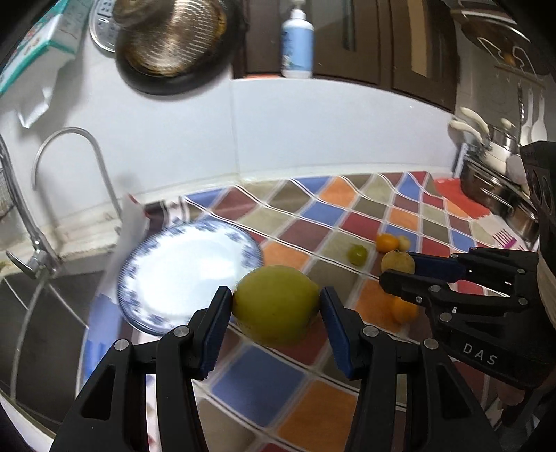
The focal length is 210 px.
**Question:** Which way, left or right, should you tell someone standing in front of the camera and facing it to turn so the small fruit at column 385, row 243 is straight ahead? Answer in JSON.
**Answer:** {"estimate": "left"}

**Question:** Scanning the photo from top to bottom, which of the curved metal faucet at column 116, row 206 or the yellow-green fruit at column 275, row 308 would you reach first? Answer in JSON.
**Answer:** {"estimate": "the curved metal faucet"}

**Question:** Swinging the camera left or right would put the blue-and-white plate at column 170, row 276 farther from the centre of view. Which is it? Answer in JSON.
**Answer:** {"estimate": "right"}

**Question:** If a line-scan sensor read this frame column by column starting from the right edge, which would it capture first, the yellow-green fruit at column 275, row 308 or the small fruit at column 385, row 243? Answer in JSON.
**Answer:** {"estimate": "the small fruit"}

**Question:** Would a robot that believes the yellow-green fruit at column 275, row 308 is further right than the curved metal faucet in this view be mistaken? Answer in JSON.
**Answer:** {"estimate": "no"}

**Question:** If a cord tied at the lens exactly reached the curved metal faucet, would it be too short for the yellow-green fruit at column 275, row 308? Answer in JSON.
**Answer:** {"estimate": "no"}

